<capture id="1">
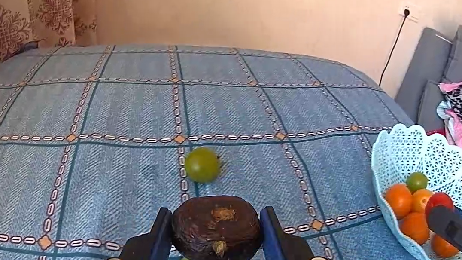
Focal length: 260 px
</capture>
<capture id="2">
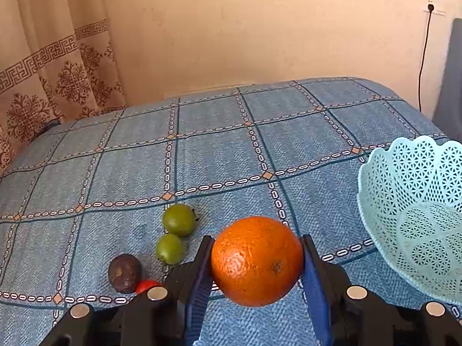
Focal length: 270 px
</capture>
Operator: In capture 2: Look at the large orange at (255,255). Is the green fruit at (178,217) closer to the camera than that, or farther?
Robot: farther
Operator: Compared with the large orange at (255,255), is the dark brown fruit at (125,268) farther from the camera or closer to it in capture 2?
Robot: farther
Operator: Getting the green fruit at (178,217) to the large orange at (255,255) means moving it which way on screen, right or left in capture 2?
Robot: right
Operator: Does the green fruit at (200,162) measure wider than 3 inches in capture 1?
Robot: No
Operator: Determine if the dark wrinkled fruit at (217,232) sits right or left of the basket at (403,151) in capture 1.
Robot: left
